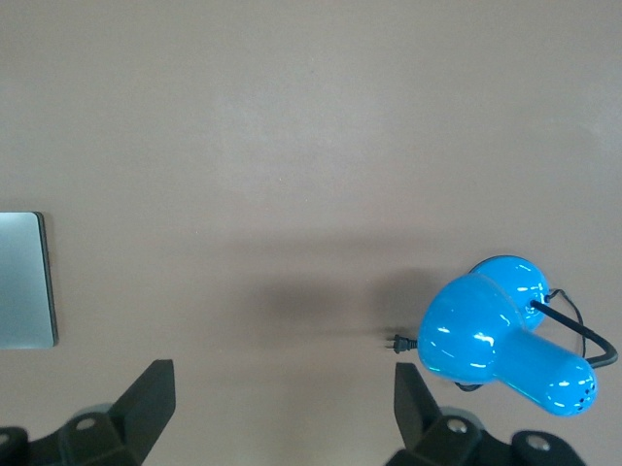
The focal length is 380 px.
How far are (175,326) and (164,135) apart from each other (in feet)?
0.948

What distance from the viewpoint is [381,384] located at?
23.71 inches

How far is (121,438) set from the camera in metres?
0.110

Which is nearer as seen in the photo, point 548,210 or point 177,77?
point 177,77

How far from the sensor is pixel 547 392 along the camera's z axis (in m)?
0.290

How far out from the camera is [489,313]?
0.341 metres

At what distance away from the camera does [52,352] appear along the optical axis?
0.587 metres

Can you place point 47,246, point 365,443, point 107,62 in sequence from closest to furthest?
point 107,62
point 47,246
point 365,443

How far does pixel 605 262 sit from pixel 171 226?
2.181 feet

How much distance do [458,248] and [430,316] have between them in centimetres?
24.0

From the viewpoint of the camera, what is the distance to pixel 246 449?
0.619 m

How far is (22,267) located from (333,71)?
54.1cm

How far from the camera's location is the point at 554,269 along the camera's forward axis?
57.6cm

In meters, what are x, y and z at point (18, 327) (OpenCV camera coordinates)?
(-0.451, 0.143, 0.570)

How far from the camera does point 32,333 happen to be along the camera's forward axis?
57.2 centimetres

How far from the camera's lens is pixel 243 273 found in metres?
0.569

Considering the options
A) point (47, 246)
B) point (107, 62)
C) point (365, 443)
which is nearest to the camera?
point (107, 62)

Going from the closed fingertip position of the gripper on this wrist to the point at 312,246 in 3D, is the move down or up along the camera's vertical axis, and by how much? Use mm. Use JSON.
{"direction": "up", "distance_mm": 42}

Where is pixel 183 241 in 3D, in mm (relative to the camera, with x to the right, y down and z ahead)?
(-194, 10, 560)

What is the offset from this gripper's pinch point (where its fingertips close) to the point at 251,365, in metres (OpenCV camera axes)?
(-0.088, 0.148, 0.430)

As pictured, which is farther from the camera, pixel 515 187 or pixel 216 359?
pixel 216 359

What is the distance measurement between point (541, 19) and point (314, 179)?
0.386m

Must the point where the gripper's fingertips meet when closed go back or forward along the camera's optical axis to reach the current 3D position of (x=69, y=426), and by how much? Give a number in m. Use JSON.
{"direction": "back", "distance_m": 0.060}

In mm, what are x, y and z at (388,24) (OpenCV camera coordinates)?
(103, -291, 516)

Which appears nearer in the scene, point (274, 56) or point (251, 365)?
point (274, 56)

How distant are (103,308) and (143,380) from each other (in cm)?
52.2

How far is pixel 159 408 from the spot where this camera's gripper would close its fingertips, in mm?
53
